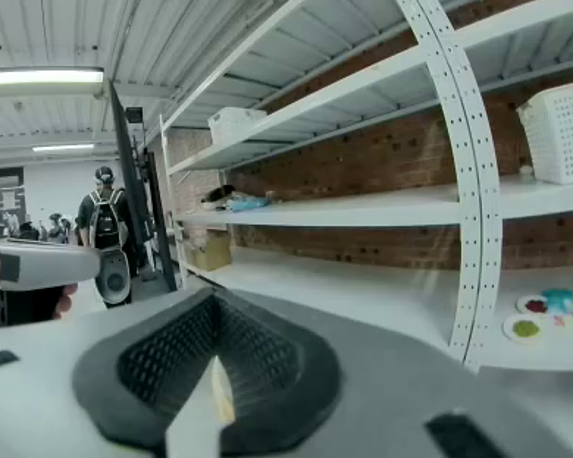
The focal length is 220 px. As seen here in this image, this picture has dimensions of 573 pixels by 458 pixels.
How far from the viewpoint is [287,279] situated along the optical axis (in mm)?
1357

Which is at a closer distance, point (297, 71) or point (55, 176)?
point (297, 71)

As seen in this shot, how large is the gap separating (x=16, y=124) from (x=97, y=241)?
3211 millimetres

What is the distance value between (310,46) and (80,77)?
6.575 feet

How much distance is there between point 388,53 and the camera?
101.7 centimetres

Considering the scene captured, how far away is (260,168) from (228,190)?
13.99 inches

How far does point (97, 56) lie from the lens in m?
1.295

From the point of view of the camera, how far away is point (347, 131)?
1273 mm

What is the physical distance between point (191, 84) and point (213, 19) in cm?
94.3

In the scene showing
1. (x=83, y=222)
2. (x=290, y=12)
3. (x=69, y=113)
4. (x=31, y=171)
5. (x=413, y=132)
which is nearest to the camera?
(x=290, y=12)

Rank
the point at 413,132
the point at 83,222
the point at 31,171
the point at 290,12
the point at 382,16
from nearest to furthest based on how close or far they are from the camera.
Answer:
1. the point at 290,12
2. the point at 382,16
3. the point at 413,132
4. the point at 83,222
5. the point at 31,171

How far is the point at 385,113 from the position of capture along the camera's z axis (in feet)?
3.622

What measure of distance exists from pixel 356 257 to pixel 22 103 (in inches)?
170.83

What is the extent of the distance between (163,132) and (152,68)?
4.020ft

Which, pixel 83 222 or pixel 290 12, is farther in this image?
pixel 83 222

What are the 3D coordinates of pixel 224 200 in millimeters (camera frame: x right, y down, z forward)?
(-520, -235, 1812)

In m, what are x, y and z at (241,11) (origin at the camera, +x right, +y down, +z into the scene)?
(-0.258, -1.875, 1.346)

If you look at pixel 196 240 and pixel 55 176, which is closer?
pixel 196 240

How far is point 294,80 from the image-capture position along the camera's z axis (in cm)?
137.2

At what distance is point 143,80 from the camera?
2.064 meters

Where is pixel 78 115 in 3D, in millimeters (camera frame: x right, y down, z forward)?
(-3336, -1797, 2259)

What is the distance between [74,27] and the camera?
0.810 m

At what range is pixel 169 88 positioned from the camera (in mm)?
2476
